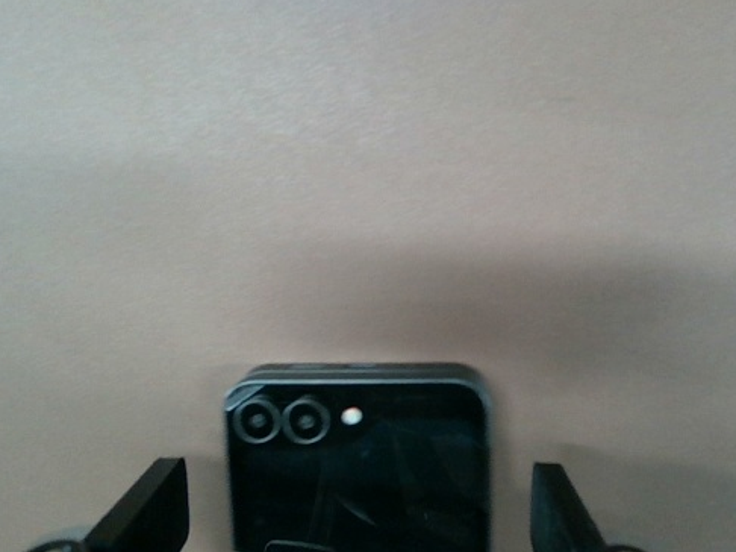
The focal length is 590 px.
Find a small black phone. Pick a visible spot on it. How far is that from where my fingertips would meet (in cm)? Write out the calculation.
Where the fingertips would meet: pixel (365, 476), depth ≈ 16.4 cm
Small black phone: pixel (361, 461), depth ≈ 15.6 cm
Forward = object depth − fingertip depth = 15.6 − 16.4 = -0.8 cm
Right of the fingertips ≈ -0.1 cm
Down from the fingertips ≈ -0.7 cm
Distance = √(forward² + right² + down²) = √((-0.8)² + (-0.1)² + (-0.7)²) = 1.1 cm
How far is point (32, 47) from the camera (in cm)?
16.4
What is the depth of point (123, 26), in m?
0.162
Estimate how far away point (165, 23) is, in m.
0.161
